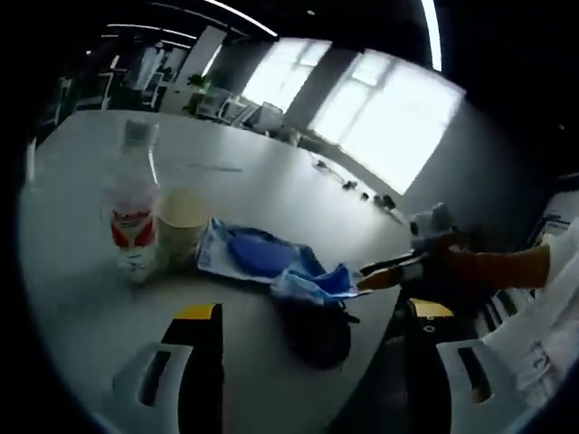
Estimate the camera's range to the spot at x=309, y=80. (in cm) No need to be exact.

The distance from the camera to the spot at x=309, y=80 is 270cm.

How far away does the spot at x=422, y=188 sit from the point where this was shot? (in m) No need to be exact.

Along the camera's viewing axis, the spot at x=422, y=188 is 1.98m out.

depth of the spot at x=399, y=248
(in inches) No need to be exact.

From the viewpoint of this photo, the spot at x=399, y=248 is 32in away.

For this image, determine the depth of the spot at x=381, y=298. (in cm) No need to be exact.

Along the camera's viewing axis, the spot at x=381, y=298 is 40cm out.

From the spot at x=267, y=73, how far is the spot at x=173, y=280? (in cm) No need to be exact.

The direct distance between the spot at x=267, y=73 and the spot at x=173, y=280 works out to 466cm.

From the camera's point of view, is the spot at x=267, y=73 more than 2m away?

Yes.

